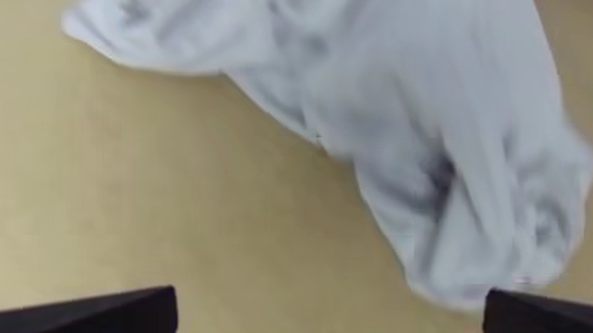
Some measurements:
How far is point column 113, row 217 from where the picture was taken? around 31.1 centimetres
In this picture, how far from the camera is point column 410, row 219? around 36.4 centimetres
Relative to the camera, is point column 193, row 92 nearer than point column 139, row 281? no
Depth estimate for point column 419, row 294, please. around 35.8 centimetres
